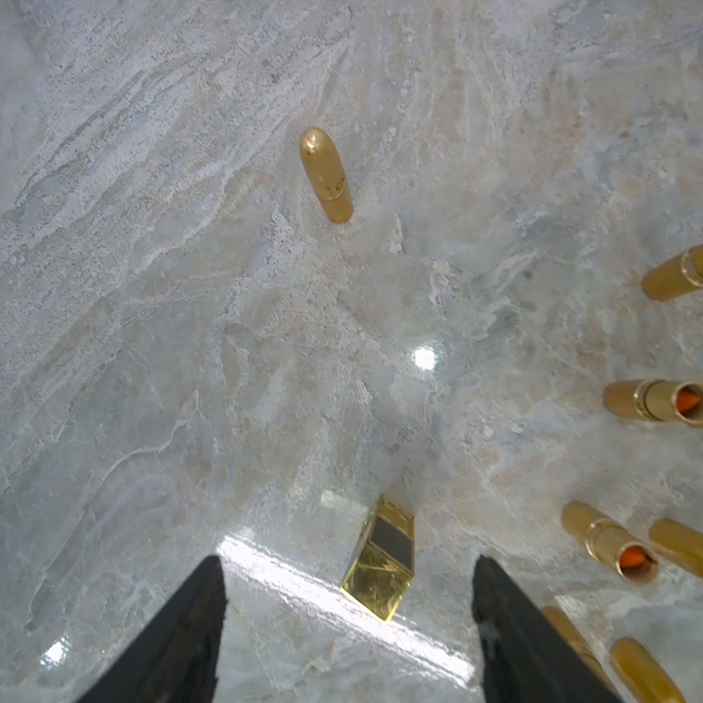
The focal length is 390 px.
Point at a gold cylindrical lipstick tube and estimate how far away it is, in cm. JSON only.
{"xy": [607, 540], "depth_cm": 17.0}
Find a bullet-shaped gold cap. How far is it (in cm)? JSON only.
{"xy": [681, 543], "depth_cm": 18.8}
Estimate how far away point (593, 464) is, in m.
0.218
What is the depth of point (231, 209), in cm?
26.7
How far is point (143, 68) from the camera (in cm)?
28.9
